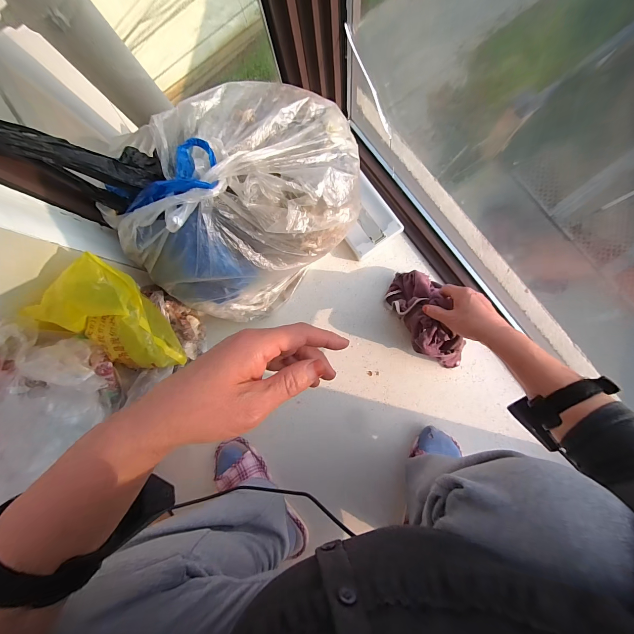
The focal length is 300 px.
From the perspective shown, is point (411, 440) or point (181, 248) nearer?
point (181, 248)

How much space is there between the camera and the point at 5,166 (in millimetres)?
352

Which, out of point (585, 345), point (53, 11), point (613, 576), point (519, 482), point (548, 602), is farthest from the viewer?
point (585, 345)

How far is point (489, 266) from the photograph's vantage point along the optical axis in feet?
2.001

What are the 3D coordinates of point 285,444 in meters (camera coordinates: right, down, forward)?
(-0.067, 0.269, 0.626)

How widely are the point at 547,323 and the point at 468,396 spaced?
21.4 cm

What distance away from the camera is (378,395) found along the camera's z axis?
607 millimetres

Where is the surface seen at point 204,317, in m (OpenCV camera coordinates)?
(-0.243, 0.001, 0.641)

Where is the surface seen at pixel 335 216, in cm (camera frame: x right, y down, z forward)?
(2.6, -14.3, 42.2)

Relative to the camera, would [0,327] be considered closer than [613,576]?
No

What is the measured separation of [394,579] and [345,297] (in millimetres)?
471

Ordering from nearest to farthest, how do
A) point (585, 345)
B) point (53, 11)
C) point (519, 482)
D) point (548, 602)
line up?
point (548, 602) → point (519, 482) → point (53, 11) → point (585, 345)

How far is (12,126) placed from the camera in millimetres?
334

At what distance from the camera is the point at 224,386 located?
0.623 ft

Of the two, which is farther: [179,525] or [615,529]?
[179,525]

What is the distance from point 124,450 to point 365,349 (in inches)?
19.33

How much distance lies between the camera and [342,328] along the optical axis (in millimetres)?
620

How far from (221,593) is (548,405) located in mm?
416

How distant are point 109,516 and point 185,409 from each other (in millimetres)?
95

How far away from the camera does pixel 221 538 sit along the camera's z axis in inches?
15.29

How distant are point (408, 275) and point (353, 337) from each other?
164mm

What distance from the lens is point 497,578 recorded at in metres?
0.184

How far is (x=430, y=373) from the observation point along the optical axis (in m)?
0.598
